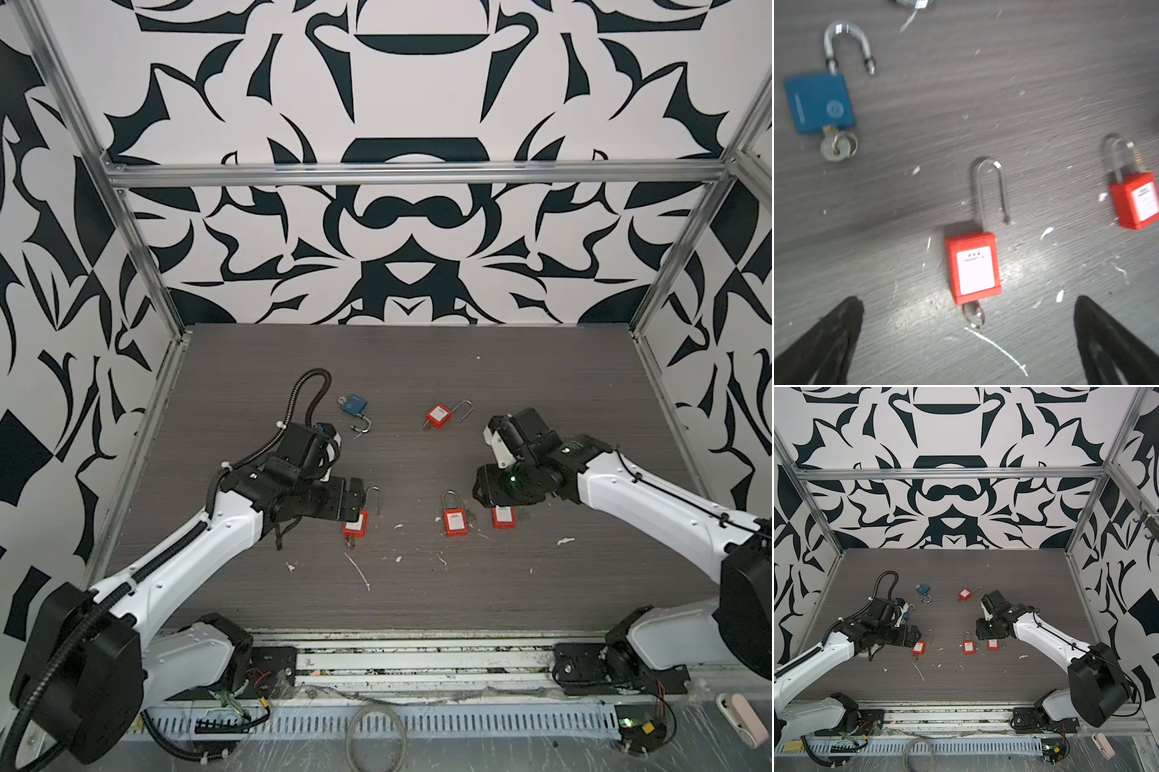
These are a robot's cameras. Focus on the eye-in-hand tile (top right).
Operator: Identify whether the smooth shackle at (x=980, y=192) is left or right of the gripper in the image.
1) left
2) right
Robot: 2
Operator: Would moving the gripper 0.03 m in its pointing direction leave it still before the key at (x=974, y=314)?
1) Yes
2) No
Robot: 1
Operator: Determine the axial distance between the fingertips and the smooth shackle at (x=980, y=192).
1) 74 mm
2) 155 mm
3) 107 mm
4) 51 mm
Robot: 3
